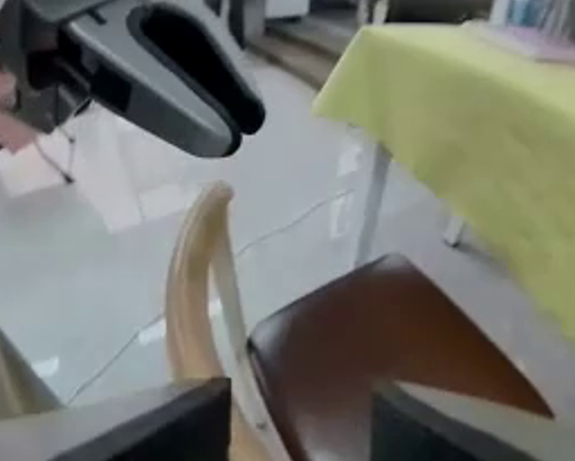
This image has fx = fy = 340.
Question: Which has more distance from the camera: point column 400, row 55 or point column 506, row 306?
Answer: point column 506, row 306

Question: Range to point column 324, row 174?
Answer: 1.59 m

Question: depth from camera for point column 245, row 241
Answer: 1.29 m

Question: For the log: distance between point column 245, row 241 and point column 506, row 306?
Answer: 0.95 m

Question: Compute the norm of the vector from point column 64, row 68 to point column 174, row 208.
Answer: 1.33 m

